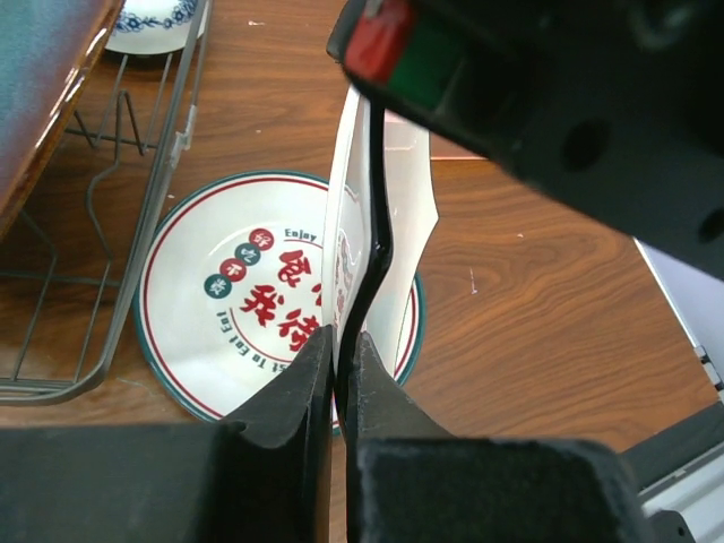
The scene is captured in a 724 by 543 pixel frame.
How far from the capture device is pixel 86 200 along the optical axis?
30.4 centimetres

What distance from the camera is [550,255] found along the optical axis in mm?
433

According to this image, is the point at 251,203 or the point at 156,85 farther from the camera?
the point at 156,85

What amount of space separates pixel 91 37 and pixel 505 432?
0.343 metres

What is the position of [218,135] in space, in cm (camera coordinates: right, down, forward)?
(-12.5, -11.6, 36.4)

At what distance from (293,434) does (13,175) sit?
13.4cm

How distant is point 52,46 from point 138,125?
0.222 metres

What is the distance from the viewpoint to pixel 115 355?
0.275m

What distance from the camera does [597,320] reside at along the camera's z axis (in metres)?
0.418

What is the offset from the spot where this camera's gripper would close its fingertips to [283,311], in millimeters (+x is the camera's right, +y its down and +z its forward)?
(-53, 2, 167)

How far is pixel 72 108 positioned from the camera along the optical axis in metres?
0.144

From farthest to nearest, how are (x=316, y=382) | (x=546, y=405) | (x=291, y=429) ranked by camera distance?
(x=546, y=405) → (x=316, y=382) → (x=291, y=429)

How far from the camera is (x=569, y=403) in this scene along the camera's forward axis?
37.0 centimetres

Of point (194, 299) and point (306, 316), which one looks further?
point (306, 316)

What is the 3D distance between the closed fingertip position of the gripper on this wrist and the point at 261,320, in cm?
17.3

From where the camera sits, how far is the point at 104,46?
0.488 feet

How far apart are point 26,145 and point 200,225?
0.172 m

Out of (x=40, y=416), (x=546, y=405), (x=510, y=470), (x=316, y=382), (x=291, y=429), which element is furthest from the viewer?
(x=546, y=405)

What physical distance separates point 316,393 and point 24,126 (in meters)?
0.128

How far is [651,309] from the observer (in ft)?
1.473

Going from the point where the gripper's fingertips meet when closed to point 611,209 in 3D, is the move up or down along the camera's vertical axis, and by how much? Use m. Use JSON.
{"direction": "up", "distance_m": 0.031}

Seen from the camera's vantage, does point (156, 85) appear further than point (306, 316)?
Yes

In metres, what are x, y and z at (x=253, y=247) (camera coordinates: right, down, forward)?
(-0.085, -0.021, 0.325)

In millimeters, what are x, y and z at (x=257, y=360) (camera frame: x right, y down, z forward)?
(-75, 57, 295)

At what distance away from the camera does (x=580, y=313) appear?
41.4 cm

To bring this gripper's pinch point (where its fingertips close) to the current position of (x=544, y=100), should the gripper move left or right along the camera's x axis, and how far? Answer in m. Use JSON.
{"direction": "right", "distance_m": 0.023}

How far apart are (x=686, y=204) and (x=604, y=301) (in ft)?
1.449
